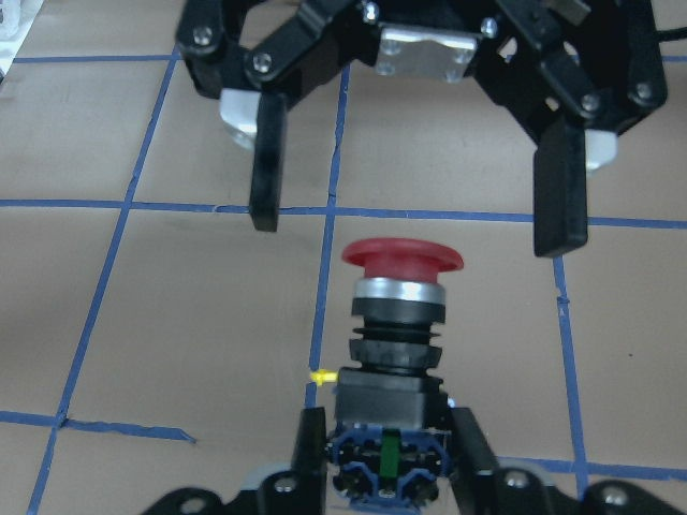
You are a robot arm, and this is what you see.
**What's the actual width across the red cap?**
0.012 m, roughly.

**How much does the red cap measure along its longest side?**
My estimate is 0.036 m.

